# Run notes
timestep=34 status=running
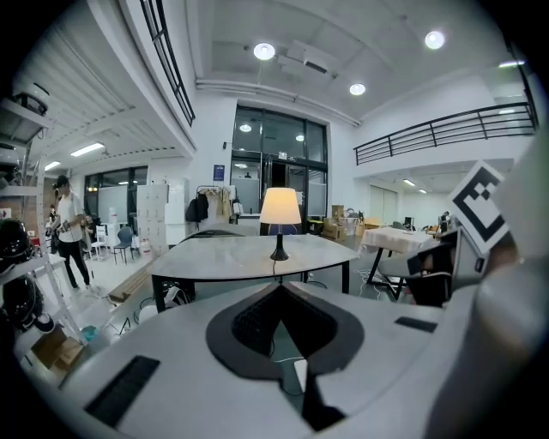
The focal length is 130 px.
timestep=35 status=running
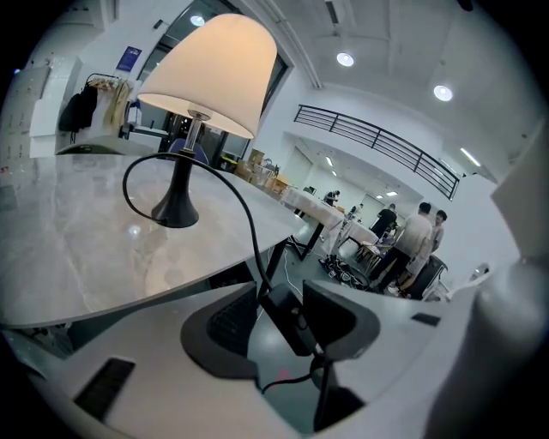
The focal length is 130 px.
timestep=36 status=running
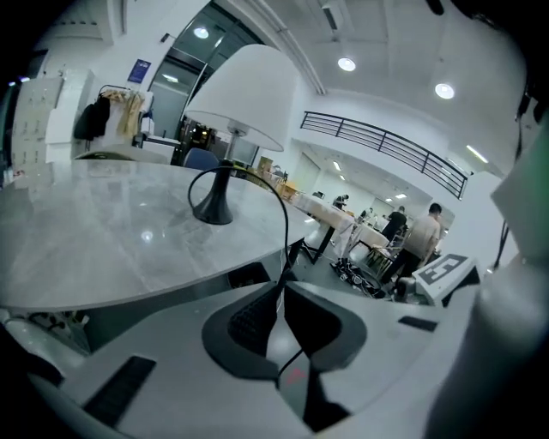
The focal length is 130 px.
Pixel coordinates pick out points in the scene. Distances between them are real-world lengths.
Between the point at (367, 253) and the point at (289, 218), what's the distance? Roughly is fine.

About 3.2m

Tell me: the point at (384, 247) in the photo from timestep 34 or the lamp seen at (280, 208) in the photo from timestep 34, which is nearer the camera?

The lamp seen at (280, 208) in the photo from timestep 34

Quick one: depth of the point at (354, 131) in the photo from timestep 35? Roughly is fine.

About 3.4m

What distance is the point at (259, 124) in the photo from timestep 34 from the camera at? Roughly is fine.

About 3.8m

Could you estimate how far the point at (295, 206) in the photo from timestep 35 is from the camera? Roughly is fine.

About 1.5m

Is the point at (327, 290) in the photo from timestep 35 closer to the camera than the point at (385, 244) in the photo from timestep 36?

Yes

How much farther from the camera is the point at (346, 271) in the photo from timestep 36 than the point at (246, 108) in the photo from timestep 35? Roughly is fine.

1.4m

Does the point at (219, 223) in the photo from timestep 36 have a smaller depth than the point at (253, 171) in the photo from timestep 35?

Yes

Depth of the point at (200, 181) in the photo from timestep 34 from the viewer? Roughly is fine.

About 3.2m

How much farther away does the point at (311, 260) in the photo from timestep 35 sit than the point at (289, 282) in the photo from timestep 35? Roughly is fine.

About 0.5m

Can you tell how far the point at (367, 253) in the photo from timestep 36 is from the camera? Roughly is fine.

About 2.8m

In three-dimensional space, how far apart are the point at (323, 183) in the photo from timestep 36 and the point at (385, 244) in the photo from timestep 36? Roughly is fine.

About 3.7m

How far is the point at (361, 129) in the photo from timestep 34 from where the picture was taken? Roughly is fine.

About 4.2m

